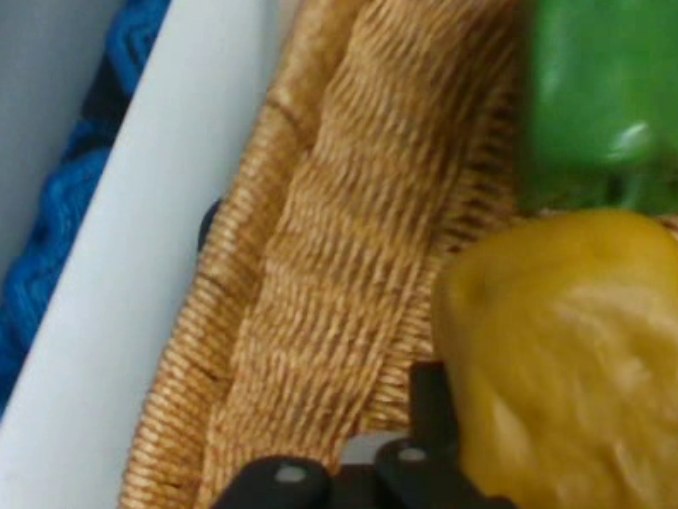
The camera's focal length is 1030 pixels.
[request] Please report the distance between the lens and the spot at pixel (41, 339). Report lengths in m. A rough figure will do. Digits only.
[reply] 0.35
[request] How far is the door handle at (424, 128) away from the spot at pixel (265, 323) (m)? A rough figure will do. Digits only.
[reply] Door handle not found.
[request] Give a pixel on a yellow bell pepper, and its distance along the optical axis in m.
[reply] (595, 385), 0.15 metres
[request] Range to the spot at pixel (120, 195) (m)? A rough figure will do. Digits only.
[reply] 0.35
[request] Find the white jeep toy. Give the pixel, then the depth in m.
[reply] Not in view.
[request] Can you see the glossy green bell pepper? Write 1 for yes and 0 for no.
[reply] 1
